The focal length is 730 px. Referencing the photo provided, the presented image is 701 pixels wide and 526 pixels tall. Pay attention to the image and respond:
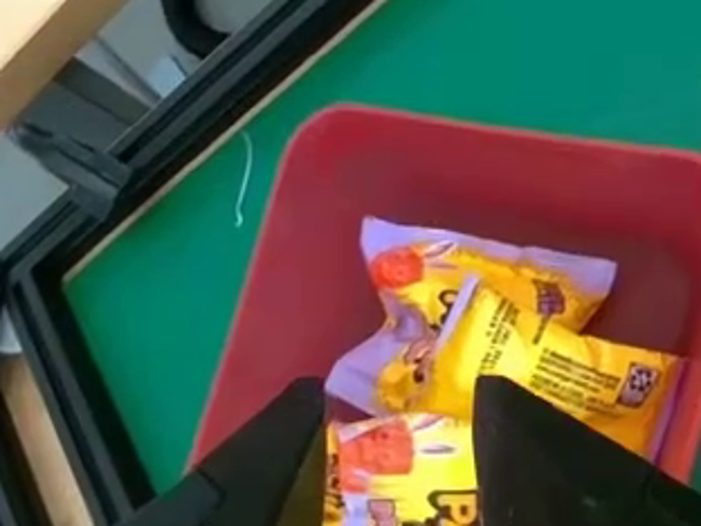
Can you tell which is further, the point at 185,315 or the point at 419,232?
the point at 185,315

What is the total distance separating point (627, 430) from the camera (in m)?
0.20

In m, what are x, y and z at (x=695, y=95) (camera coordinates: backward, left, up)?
(-0.247, -0.113, 0.055)

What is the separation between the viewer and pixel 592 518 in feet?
0.22

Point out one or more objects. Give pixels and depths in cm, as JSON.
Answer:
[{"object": "red bin", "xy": [526, 189], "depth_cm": 21.9}]

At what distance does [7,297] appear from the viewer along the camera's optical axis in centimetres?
32.3

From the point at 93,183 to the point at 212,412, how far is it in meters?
0.14

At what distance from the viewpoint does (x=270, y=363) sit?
227 millimetres

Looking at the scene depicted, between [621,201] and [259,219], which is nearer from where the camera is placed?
[621,201]

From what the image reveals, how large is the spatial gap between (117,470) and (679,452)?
209 millimetres

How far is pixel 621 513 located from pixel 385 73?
0.25 metres

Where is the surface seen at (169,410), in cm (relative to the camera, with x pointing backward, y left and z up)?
(-29.8, 7.6, -6.1)

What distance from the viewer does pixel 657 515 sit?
0.07 meters

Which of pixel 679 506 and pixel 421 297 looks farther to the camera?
pixel 421 297

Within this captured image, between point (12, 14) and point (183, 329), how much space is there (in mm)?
187

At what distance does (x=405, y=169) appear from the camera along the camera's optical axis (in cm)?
23.0

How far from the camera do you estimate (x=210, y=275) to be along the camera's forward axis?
305 millimetres

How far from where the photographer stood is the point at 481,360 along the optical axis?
209 millimetres
